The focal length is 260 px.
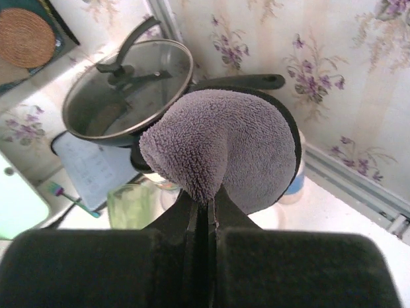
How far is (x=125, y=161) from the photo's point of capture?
55.5 cm

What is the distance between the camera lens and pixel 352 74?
387 mm

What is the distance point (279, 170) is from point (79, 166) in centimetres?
54.5

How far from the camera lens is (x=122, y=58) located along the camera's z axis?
0.52 m

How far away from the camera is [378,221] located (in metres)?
0.41

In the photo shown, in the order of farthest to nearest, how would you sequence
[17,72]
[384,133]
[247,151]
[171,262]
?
[17,72] > [384,133] > [247,151] > [171,262]

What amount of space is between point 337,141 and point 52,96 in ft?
2.11

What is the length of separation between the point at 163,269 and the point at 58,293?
0.045 ft

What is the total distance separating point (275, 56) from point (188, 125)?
1.418ft

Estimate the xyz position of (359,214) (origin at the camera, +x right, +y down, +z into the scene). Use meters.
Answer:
(0.246, 0.096, 0.409)

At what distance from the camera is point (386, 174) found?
444 millimetres

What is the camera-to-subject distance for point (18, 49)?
18.15 inches

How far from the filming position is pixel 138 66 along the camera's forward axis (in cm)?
64.3

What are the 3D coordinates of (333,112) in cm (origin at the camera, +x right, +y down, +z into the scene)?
(23.0, -7.3, 46.1)

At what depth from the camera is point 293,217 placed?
43.4cm

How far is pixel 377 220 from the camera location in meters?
0.41

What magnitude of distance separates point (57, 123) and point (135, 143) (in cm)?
31.7

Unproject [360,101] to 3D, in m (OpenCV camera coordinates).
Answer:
(0.243, -0.083, 0.403)

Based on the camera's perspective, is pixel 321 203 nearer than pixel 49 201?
Yes

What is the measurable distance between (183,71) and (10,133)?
0.43m

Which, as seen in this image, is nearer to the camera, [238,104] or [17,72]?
[238,104]

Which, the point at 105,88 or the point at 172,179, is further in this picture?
the point at 105,88

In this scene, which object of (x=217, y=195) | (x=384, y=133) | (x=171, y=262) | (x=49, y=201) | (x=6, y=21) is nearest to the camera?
(x=171, y=262)
